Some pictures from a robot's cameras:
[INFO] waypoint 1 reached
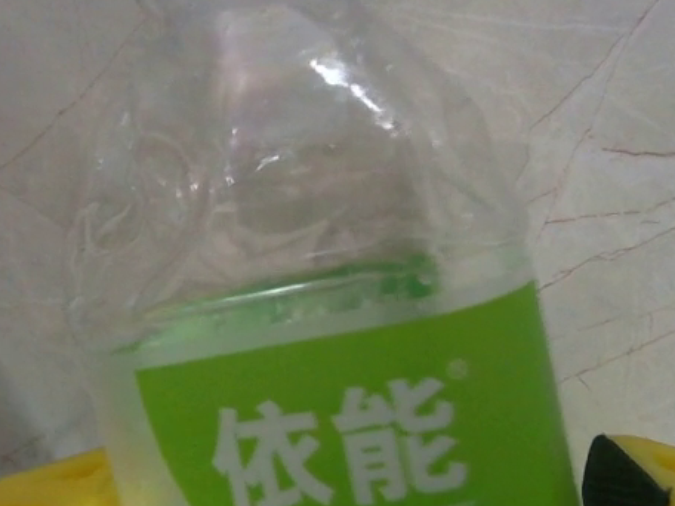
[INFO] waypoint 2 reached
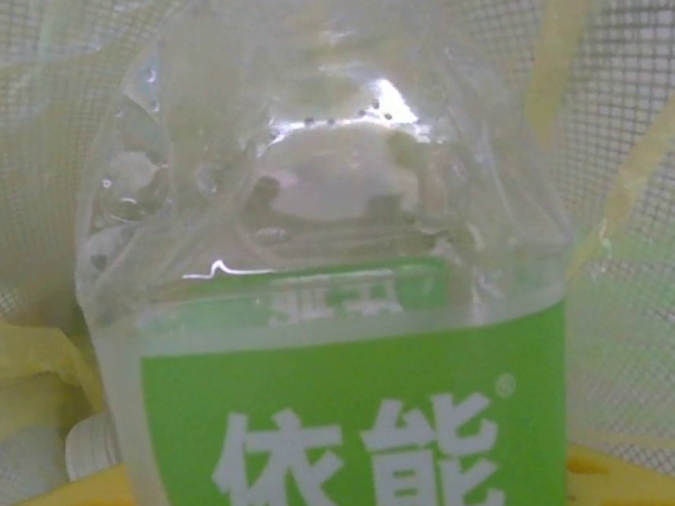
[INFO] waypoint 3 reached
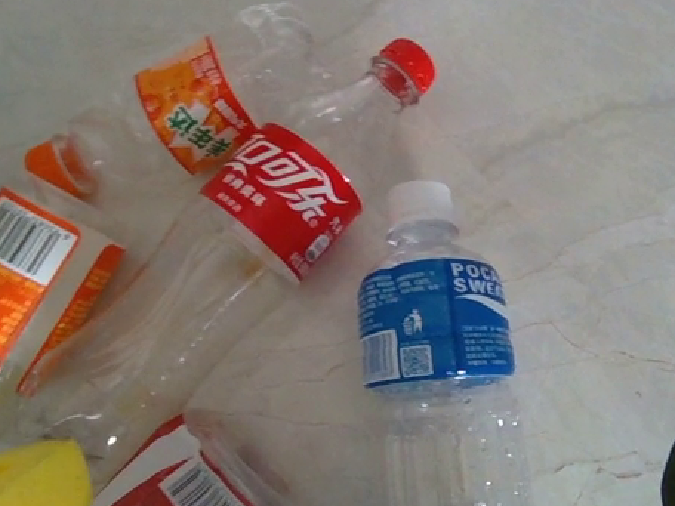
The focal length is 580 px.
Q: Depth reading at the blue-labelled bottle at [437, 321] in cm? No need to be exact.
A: 22 centimetres
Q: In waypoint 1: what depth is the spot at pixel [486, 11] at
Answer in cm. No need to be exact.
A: 11 centimetres
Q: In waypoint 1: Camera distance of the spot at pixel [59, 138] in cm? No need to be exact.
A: 12 centimetres
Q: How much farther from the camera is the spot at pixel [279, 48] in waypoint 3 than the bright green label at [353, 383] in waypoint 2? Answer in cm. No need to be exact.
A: 23 centimetres
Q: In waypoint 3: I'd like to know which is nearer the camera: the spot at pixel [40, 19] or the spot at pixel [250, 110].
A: The spot at pixel [250, 110]
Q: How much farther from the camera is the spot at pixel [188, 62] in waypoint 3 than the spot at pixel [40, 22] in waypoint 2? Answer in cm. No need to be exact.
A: 13 centimetres
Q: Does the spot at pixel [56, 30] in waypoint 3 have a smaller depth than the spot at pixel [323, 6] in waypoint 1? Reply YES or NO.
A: NO
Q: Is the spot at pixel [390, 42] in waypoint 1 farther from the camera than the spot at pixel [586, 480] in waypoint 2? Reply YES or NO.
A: YES
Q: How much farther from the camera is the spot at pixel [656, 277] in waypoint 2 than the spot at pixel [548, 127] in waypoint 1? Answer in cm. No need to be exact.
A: 4 centimetres
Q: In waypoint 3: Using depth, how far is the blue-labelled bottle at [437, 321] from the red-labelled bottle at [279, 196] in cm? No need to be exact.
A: 8 centimetres
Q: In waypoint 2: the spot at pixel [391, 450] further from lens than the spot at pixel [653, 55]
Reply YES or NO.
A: NO
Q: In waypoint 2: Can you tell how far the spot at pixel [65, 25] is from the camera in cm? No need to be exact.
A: 15 centimetres
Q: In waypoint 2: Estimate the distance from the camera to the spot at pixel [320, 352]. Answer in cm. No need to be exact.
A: 5 centimetres
